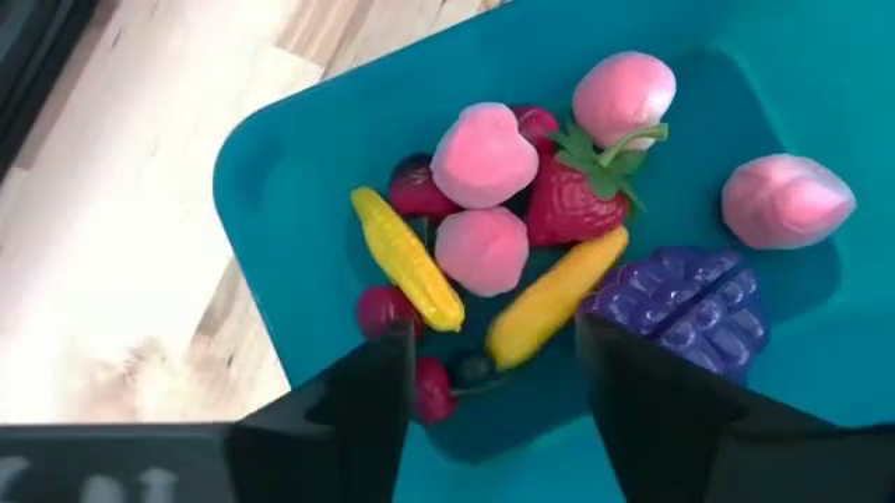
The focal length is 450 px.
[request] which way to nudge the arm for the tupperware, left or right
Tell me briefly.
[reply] Left.
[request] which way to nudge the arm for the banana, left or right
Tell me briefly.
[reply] Right.
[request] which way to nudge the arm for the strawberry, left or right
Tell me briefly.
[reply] Right.
